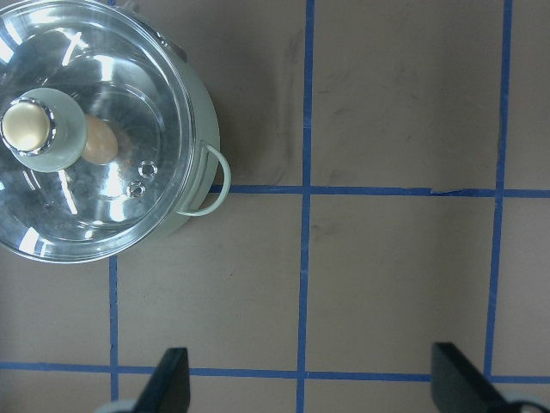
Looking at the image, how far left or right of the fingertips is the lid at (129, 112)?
18.0 cm to the left
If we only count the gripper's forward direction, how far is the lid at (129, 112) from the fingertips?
30.4 cm
